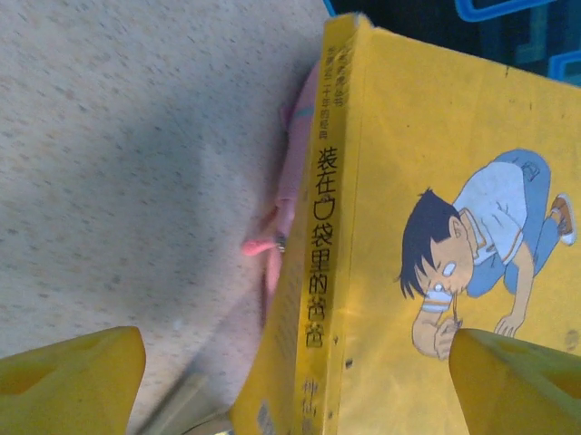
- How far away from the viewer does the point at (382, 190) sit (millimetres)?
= 105
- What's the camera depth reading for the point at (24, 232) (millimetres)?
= 182
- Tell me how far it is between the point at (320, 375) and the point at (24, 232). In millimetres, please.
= 174
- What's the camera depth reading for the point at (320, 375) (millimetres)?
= 99
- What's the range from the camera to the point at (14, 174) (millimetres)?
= 179
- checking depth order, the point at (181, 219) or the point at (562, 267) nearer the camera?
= point at (562, 267)
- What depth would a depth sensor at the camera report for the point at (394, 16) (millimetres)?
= 501
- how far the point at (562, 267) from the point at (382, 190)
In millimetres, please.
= 99
